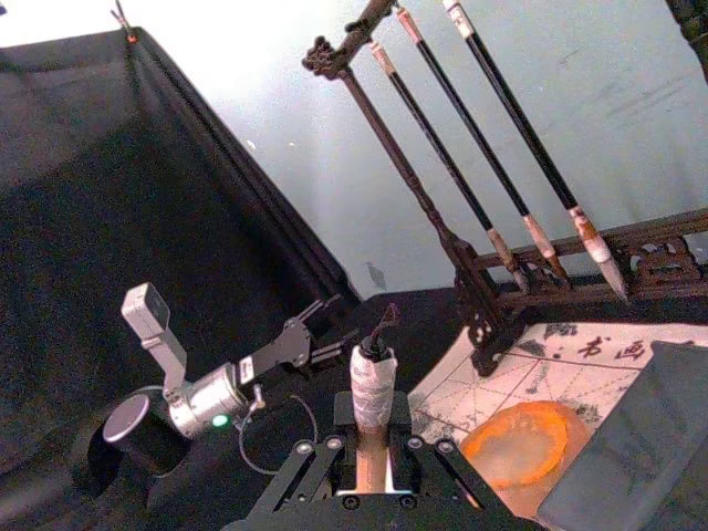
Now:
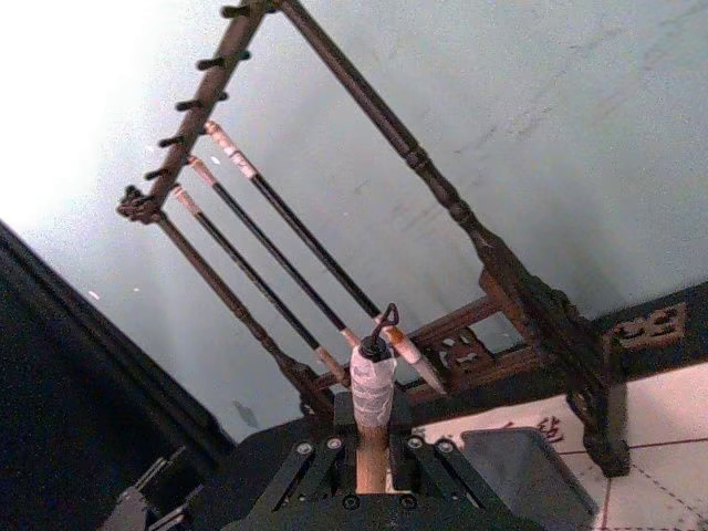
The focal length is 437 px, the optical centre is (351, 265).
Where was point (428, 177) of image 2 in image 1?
[706, 50]
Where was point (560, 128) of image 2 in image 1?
out of view
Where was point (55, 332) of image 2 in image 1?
[220, 176]
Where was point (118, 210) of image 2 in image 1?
[303, 63]
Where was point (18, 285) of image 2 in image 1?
[192, 129]
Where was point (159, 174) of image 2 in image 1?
[358, 26]
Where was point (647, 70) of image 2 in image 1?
out of view
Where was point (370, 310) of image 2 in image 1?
[566, 200]
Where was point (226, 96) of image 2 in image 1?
out of view
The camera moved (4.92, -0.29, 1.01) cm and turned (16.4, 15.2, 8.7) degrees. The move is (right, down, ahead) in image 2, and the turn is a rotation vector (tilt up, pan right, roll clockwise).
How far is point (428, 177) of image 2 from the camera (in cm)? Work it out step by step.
Same point in image 1: (706, 50)
Lens distortion: small
Corrected for the turn = (706, 50) rotated by (-16.4, -15.2, -8.7) degrees = (504, 177)
Parallax in x = 504 − 428 = 76 px
Pixels from centre = 504 − 351 = 153 px
Depth = (focal length × move right − pixels from centre × move ahead) ÷ parallax = (437 × 4.92 − 153 × 1.01) ÷ 76 = (2150.04 − 154.53) ÷ 76 = 1995.51 ÷ 76 = 26.3 cm
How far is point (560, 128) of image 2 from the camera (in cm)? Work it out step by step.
Same point in image 1: out of view, so can't triangulate
Depth ≈ 31.1 cm
